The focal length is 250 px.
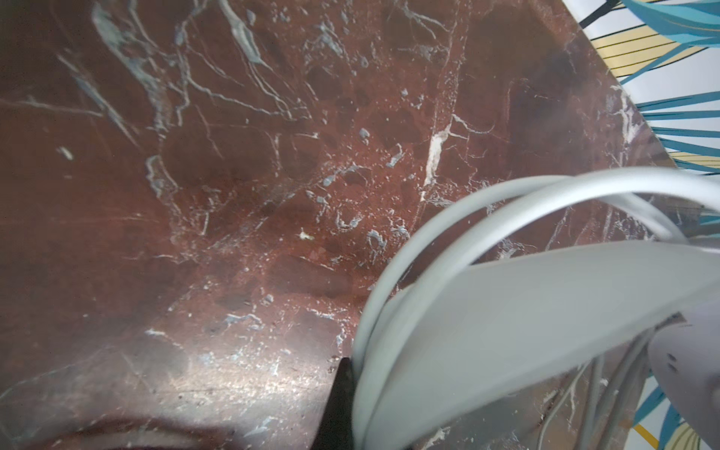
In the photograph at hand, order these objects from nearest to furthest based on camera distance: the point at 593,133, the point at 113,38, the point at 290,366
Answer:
the point at 113,38 < the point at 290,366 < the point at 593,133

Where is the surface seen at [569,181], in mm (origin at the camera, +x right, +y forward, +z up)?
(50, 60, 10)

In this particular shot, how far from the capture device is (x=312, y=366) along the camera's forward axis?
0.531ft

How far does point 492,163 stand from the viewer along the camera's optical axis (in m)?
0.21

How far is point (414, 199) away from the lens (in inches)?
6.98

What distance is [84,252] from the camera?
0.11m

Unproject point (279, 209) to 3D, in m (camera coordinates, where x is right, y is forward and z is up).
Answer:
(-0.044, 0.138, 0.008)

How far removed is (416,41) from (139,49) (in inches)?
5.67

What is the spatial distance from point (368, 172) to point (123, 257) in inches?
5.02

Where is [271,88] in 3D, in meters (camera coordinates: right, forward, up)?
(-0.045, 0.128, 0.064)

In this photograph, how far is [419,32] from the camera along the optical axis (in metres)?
0.16

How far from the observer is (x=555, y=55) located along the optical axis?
0.22 m

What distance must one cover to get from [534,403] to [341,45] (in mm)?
397

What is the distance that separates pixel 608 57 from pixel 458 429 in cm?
40.9

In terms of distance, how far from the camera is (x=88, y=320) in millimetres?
110

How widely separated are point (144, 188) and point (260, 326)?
0.09 meters

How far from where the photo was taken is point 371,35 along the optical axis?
0.480 ft

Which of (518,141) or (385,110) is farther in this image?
(518,141)

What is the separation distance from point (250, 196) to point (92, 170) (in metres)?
0.06

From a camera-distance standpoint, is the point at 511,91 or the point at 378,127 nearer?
the point at 378,127

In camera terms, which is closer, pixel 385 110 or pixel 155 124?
pixel 155 124

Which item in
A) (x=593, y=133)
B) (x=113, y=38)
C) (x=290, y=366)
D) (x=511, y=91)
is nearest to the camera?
(x=113, y=38)

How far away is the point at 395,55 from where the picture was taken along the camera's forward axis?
0.507 ft
